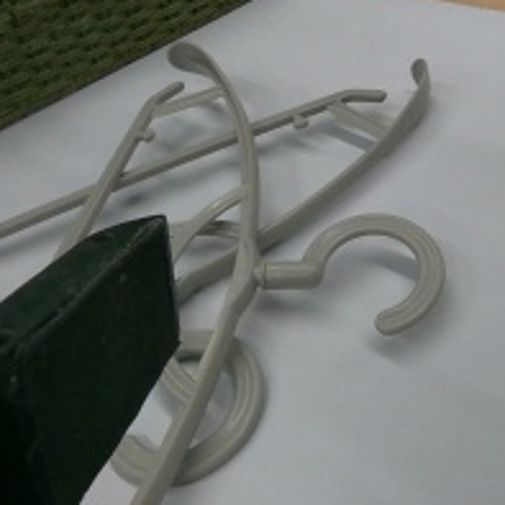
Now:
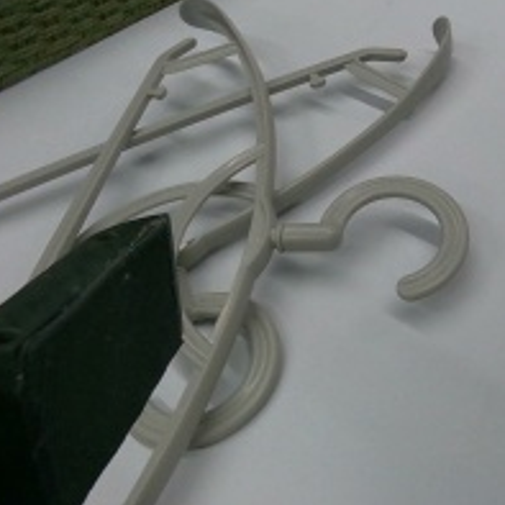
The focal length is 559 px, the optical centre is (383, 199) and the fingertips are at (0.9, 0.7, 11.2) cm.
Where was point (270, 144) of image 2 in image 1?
[254, 184]
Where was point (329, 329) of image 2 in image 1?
[311, 364]
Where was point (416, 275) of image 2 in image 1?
[395, 309]
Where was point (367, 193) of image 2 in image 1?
[347, 231]
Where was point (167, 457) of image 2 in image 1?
[153, 491]
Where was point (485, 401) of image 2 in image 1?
[464, 429]
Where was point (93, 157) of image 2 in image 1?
[83, 198]
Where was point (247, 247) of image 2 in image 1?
[231, 285]
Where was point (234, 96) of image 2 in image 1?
[221, 137]
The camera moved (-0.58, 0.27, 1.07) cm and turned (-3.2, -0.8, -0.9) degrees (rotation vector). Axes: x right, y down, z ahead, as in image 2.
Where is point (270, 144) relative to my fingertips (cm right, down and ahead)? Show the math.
Same point in image 1: (254, 184)
Lens distortion: small
Without the rotation = (254, 184) rotated by (3.2, 0.8, 0.9) degrees = (262, 151)
Parallax in x = 262 − 270 = -8 px, too small to triangulate
Depth by eye ≈ 28.4 cm
Right of the camera = (x − centre x) × depth / focal length = (270 − 383) × 28.4 / 559 = -5.7 cm
Down from the camera = (y − centre y) × depth / focal length = (144 − 199) × 28.4 / 559 = -2.8 cm
From the fingertips = (right, down, depth) − fingertips = (-5.7, -2.8, 28.4) − (0.9, 0.7, 11.2) = (-6.6, -3.5, 17.2) cm
Would the fingertips close on that exact spot? no
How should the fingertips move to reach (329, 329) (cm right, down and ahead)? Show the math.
Same point in image 1: (311, 364)
Lens distortion: small
Without the rotation = (311, 364) rotated by (3.2, 0.8, 0.9) degrees = (318, 329)
Parallax in x = 318 − 329 = -11 px
Pixels from centre = 318 − 383 = -65 px
Depth = (focal length × move right − pixels from centre × move ahead) / parallax = (559 × (-0.58) − (-65) × 1.07) / (-11) = (-324.22 − (-69.55)) / (-11) = -254.67 / (-11) = 23.2 cm
Right of the camera = (x − centre x) × depth / focal length = (329 − 383) × 23.2 / 559 = -2.2 cm
Down from the camera = (y − centre y) × depth / focal length = (329 − 199) × 23.2 / 559 = 5.4 cm
From the fingertips = (right, down, depth) − fingertips = (-2.2, 5.4, 23.2) − (0.9, 0.7, 11.2) = (-3.1, 4.7, 12.0) cm
Would the fingertips close on that exact spot? no
